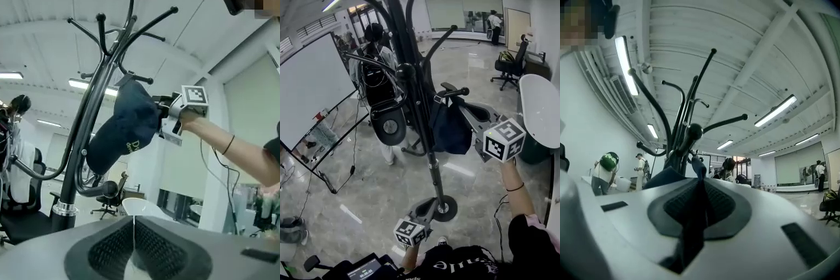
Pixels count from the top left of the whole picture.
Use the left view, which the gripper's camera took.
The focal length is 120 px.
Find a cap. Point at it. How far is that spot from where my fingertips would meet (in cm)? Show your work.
Where the fingertips would meet: pixel (140, 209), depth ≈ 11.0 cm
Cap: pixel (122, 131), depth ≈ 24.4 cm
Ahead = object depth − fingertip depth = 24.4 − 11.0 = 13.4 cm
Right of the fingertips ≈ -2.9 cm
Down from the fingertips ≈ -10.1 cm
Distance = √(ahead² + right² + down²) = √(13.4² + (-2.9)² + (-10.1)²) = 17.0 cm
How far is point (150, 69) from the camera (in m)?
1.945
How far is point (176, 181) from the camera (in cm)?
234.9
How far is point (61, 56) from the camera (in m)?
1.772
